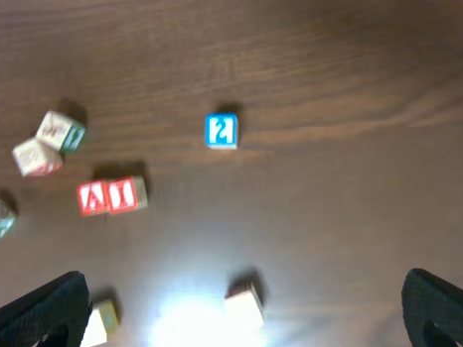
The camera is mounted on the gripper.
Query: Does the right half of the photo contain less or more of the cube seen at x=39, y=160 than the left half?
[A] less
[B] more
Result: A
Query: If the camera pans steadily, which direction, right or left, makes the cube seen at x=39, y=160 drop out of view soonest?
[A] right
[B] left
Result: A
